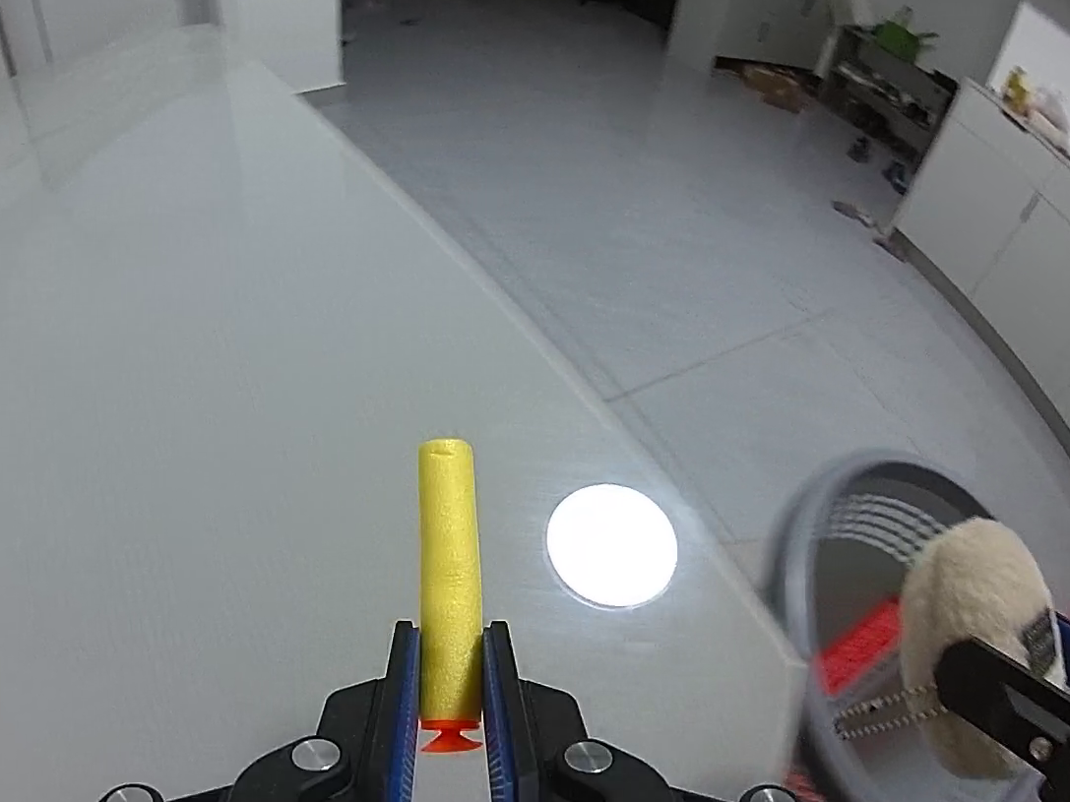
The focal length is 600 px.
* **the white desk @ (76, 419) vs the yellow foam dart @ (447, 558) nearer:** yellow foam dart
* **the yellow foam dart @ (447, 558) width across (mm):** 13
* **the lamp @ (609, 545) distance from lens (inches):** 10
